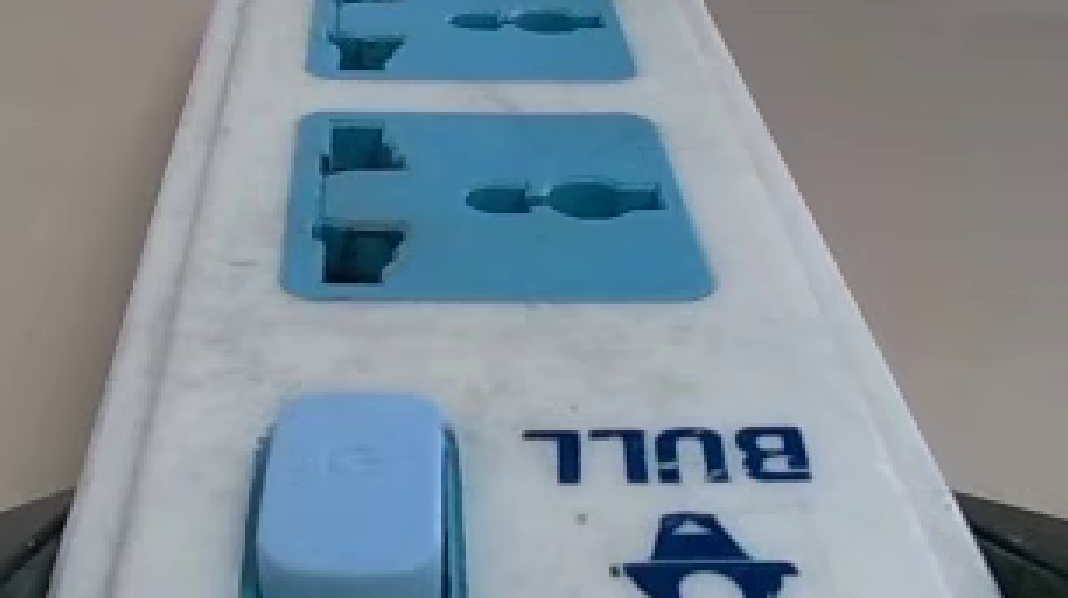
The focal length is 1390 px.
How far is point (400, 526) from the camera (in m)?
0.077
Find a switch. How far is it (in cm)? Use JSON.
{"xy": [358, 515], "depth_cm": 7.7}
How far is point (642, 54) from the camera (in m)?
0.141
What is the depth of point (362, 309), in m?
0.101
